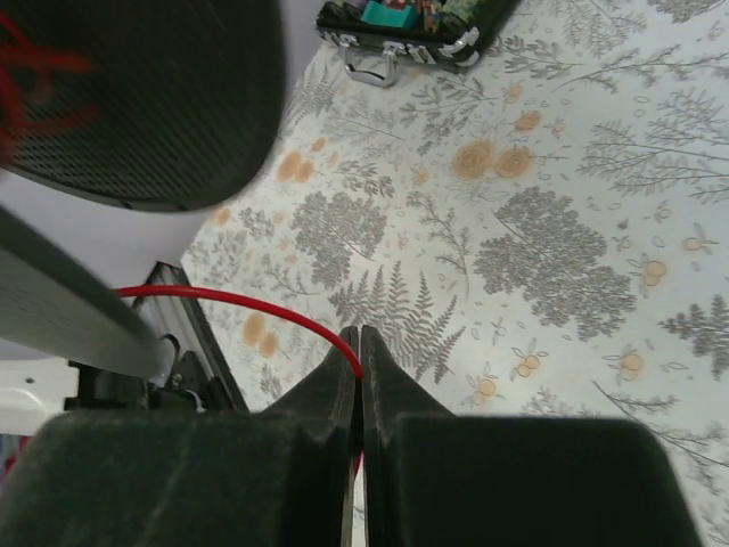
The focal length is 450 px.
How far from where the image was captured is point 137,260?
2.375ft

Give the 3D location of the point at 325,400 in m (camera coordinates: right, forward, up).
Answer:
(-0.007, 0.084, -0.023)

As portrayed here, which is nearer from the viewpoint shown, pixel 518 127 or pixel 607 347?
pixel 607 347

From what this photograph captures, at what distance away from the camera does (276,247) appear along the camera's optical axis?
0.548 m

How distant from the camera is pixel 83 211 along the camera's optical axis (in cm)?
64.4

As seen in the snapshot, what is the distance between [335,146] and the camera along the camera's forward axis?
0.540 metres

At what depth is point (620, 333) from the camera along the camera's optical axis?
0.904 ft

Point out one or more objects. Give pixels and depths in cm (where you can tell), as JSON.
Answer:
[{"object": "black case", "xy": [410, 23], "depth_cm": 48.2}, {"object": "red cable", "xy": [230, 299]}]

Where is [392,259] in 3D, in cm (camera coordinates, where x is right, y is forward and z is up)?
(2.6, 41.8, 1.8)

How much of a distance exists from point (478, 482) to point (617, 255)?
0.307 meters

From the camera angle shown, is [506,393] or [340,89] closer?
[506,393]

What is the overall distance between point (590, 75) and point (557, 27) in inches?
2.76

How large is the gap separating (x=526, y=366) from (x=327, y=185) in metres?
0.316

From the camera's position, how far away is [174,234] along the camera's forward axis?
0.735 metres

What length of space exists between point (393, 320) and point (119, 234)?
0.511 meters

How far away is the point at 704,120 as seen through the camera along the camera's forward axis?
0.937 feet

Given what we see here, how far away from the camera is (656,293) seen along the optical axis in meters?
0.270

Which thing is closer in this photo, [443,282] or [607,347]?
[607,347]
